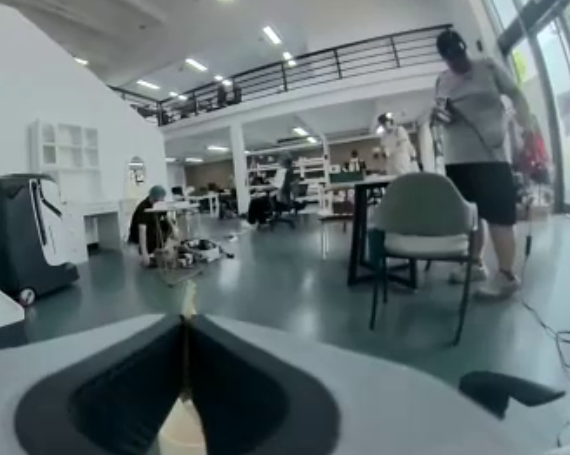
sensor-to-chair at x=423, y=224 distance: 1.20 metres
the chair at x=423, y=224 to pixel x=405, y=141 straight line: 3.13 metres
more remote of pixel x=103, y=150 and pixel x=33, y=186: pixel x=103, y=150
